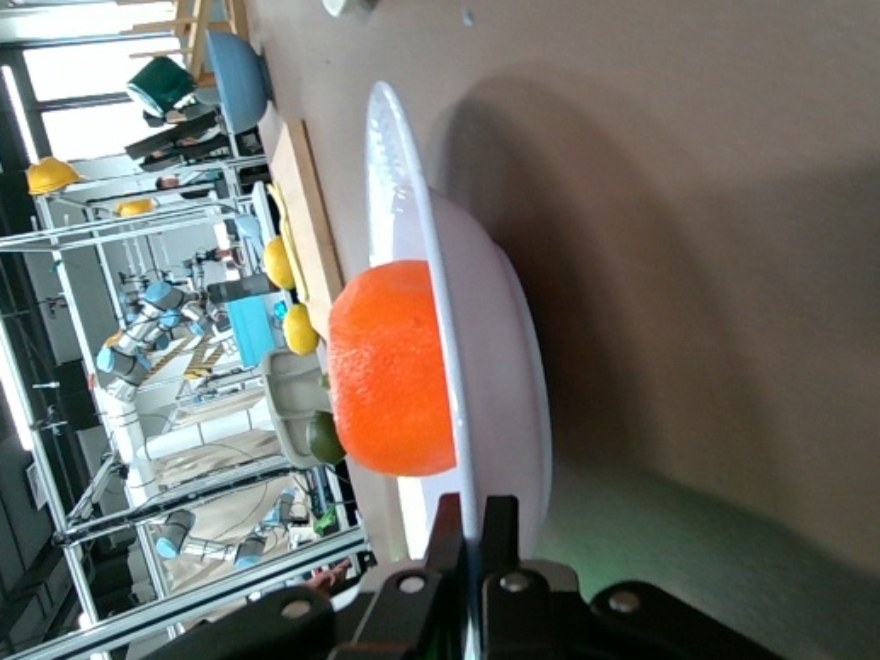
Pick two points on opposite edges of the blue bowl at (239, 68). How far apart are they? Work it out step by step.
True span ≈ 11.6 cm
Edges: (229, 32), (253, 125)
Span in the image = √((253 - 229)² + (125 - 32)²) = 96 px
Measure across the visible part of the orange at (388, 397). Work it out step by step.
True span ≈ 6.8 cm
Edges: (372, 269), (399, 475)
Span in the image = √((399 - 372)² + (475 - 269)²) = 208 px
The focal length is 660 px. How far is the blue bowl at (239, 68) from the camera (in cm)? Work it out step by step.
Depth = focal length × true span / span in the image = 660 × 11.6 / 96 = 79.8 cm
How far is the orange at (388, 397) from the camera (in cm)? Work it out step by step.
Depth = focal length × true span / span in the image = 660 × 6.8 / 208 = 21.6 cm
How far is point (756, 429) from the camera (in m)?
0.136
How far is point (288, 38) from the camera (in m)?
0.604
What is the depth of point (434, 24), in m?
0.249
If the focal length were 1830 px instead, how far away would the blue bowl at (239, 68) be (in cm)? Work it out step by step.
Depth = focal length × true span / span in the image = 1830 × 11.6 / 96 = 221.1 cm
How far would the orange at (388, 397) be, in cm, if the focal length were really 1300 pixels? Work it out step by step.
Depth = focal length × true span / span in the image = 1300 × 6.8 / 208 = 42.5 cm
